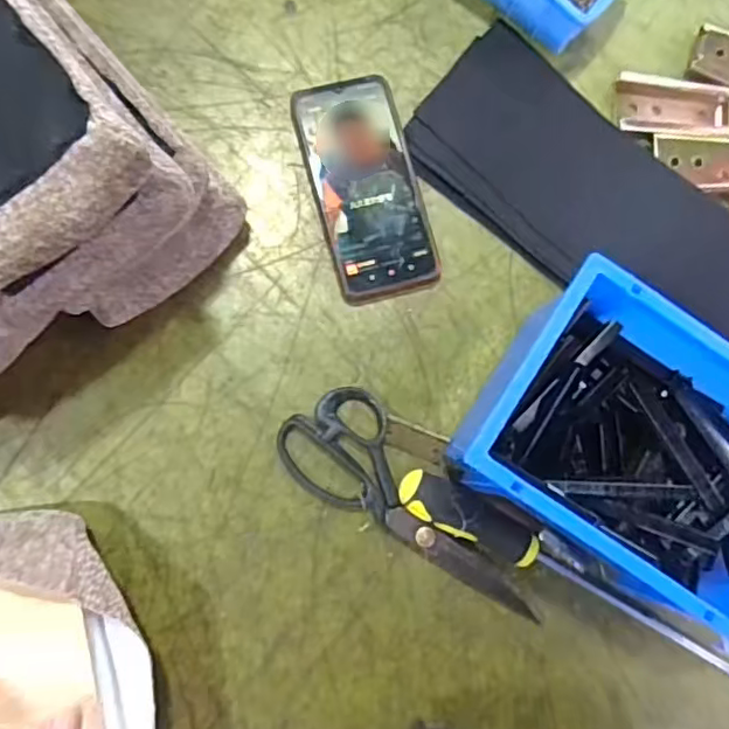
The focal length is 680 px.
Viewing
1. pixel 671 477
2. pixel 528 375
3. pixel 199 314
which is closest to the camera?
pixel 528 375

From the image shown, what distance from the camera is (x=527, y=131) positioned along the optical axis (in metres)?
0.540

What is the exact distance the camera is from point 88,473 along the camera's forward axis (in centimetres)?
47.3

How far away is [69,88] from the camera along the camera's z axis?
326 mm

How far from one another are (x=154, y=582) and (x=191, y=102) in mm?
357

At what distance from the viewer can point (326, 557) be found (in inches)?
19.10

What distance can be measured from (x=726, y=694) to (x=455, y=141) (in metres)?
0.464

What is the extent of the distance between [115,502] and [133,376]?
0.296 ft

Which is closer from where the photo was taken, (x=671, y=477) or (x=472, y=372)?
(x=671, y=477)

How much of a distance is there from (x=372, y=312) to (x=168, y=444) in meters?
0.177

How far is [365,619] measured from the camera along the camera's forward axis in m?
0.481

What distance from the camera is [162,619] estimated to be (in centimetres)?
46.6

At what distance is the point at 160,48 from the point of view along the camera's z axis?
0.520 m

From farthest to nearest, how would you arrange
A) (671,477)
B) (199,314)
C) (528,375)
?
(199,314) > (671,477) > (528,375)

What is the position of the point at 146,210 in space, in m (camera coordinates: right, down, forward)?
(-0.116, -0.082, 0.360)

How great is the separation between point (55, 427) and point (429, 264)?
29.6 cm

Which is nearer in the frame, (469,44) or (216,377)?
(216,377)

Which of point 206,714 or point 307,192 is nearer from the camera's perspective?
point 206,714

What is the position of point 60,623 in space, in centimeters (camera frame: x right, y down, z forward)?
(-22.9, 19.5, 50.1)

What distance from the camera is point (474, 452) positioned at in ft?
1.287

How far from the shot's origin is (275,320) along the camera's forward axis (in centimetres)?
50.1

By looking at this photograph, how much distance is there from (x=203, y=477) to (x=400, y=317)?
0.186m

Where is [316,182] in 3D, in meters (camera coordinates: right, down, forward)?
(-0.037, -0.138, 0.515)
